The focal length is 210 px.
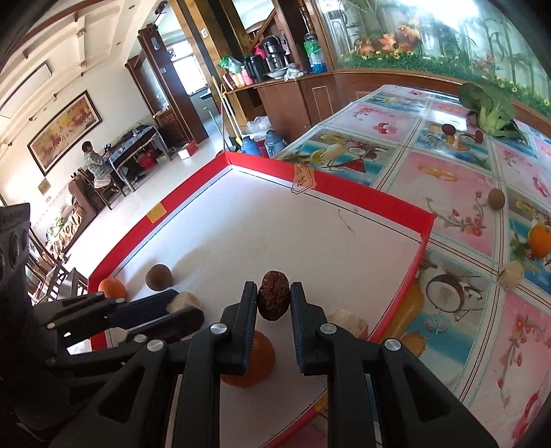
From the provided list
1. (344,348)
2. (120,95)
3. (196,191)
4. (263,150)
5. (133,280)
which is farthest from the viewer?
(120,95)

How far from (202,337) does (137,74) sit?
5.08m

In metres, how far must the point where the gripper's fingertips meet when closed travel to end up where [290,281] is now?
0.02

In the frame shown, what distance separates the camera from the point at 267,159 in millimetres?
223

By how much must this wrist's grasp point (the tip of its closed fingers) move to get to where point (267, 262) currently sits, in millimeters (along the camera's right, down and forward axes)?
(-5, -14, 34)

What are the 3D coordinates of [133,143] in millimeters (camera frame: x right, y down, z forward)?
(-2261, -1440, 2666)

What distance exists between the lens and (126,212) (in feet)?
7.73

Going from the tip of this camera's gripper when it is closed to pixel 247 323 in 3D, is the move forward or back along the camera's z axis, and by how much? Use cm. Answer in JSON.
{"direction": "back", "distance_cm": 4.6}

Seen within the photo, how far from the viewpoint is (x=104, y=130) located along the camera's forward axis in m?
2.93

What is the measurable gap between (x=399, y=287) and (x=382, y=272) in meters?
0.02

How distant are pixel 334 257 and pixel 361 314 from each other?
4.8cm

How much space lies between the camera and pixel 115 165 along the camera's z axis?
2.56m

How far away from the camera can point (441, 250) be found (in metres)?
0.13

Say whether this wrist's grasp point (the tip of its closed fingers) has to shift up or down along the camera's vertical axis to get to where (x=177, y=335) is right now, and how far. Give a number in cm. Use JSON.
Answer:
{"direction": "down", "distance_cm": 2.5}

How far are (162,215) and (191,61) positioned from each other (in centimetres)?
488.0

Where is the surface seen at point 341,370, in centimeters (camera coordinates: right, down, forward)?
(2.2, 4.4, 5.5)

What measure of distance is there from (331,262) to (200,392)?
0.12m

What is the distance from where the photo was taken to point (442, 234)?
138 millimetres

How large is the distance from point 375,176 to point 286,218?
115 millimetres

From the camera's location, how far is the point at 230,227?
20.4 centimetres

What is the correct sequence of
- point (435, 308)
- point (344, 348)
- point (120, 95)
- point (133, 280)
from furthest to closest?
point (120, 95), point (133, 280), point (435, 308), point (344, 348)

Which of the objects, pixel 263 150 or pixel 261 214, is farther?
pixel 263 150

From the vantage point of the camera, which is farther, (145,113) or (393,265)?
(145,113)

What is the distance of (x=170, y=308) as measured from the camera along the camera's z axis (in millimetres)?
132

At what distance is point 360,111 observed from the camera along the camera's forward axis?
333 millimetres

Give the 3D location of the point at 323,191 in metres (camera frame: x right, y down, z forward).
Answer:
(0.047, -0.038, 0.188)
